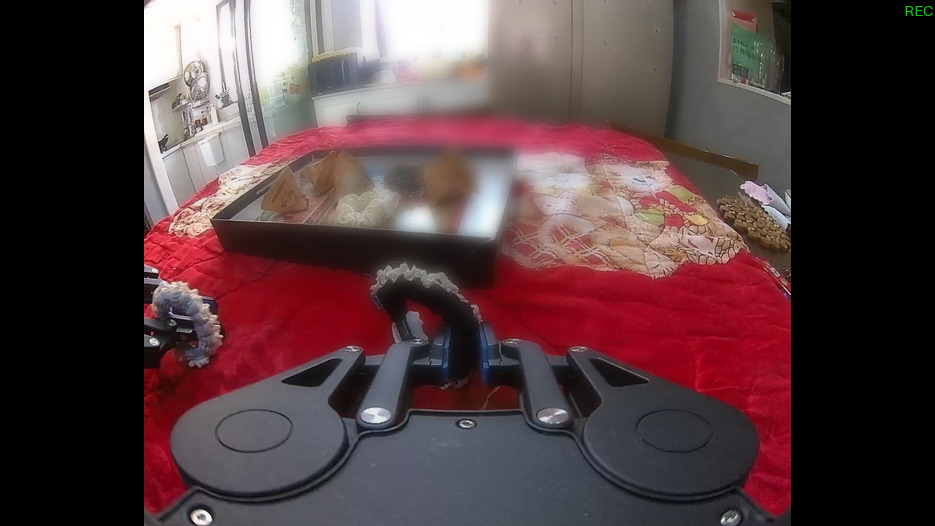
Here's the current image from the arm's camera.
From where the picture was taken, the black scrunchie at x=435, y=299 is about 128 millimeters away.
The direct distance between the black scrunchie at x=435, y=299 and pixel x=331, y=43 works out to 2698 millimeters.
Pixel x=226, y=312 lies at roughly 194 millimeters from the camera.
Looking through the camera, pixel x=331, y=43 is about 1857 millimeters away.
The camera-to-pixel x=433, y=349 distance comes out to 100 millimeters.
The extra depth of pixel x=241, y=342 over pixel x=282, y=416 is 120 millimeters.
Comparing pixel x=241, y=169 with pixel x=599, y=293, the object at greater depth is pixel x=241, y=169.
